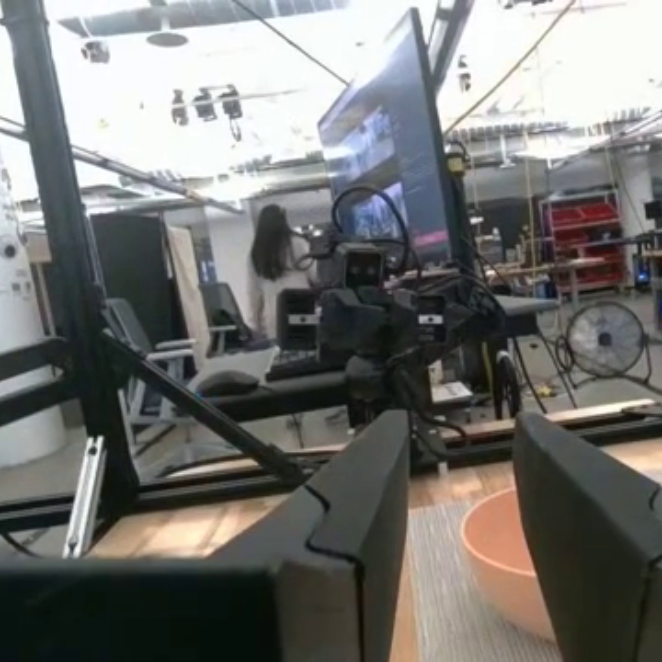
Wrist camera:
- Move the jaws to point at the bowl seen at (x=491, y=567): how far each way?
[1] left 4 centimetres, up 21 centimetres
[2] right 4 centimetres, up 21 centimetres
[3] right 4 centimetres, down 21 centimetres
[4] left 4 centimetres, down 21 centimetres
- [3] right 4 centimetres, down 21 centimetres
